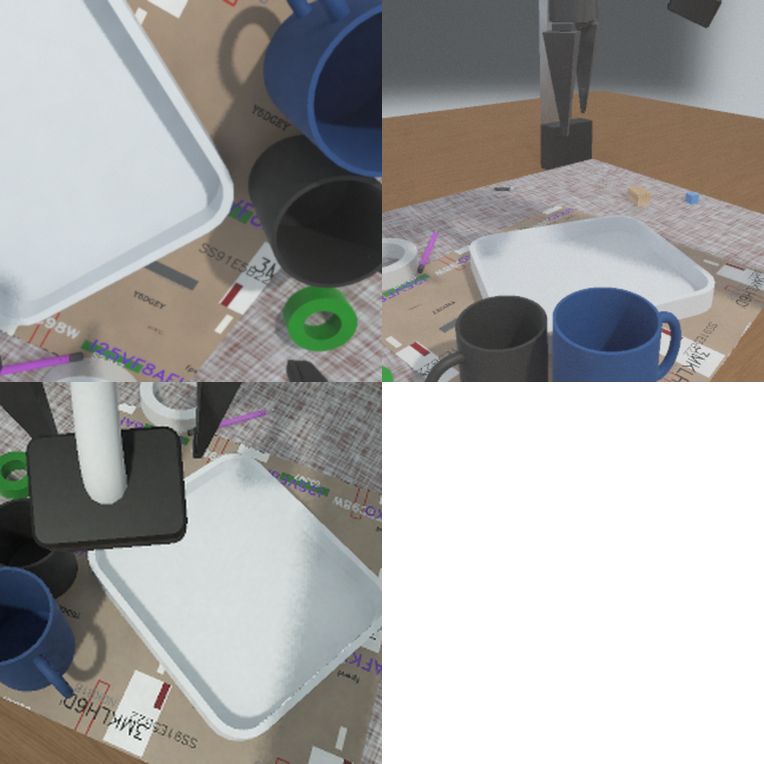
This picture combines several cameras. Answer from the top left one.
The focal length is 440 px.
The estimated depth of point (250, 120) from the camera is 13.5 inches.
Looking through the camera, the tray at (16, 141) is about 13.2 inches away.
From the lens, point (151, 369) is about 17.3 inches away.
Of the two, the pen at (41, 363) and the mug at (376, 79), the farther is the pen.
